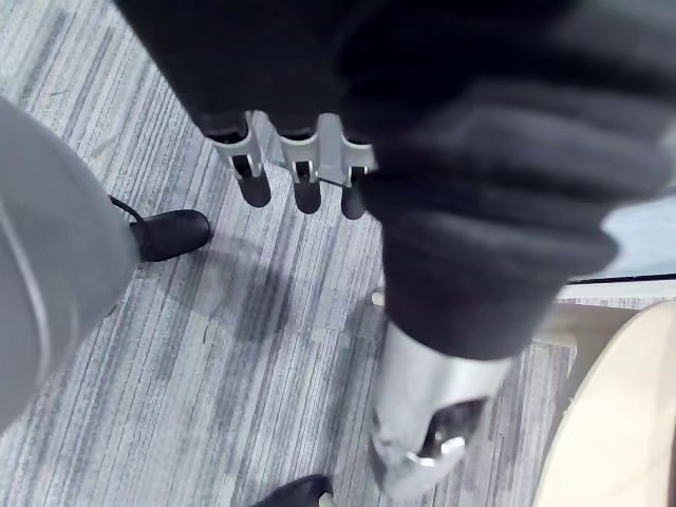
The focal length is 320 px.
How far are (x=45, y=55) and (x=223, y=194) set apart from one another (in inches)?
12.84

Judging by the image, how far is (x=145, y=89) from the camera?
51.2 centimetres

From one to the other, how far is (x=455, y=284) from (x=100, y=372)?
1.913 feet

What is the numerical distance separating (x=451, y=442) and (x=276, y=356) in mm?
473

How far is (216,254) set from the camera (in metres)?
0.530

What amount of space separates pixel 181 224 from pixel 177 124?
17.2 centimetres

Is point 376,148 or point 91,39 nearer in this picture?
point 376,148

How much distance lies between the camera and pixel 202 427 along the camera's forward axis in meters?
0.506

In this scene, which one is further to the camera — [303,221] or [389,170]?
[303,221]

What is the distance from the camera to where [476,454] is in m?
0.644

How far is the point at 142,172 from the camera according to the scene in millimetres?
503

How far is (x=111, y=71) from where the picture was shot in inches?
19.67

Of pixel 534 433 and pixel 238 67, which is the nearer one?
pixel 238 67

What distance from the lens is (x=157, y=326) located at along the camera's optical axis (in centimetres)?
50.0

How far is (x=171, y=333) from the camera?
50.4 cm

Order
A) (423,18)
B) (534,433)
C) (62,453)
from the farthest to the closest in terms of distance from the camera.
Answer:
(534,433)
(62,453)
(423,18)

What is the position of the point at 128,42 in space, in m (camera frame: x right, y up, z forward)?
(-0.349, 0.356, 0.510)

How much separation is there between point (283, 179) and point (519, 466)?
761mm

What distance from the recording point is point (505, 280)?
0.205ft

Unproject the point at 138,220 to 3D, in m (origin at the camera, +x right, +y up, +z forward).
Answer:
(-0.315, 0.067, 0.488)

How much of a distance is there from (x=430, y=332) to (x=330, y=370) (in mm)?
517

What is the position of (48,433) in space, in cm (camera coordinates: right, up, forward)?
(-42.3, -24.1, 45.0)

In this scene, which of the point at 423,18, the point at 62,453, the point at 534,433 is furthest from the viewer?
the point at 534,433
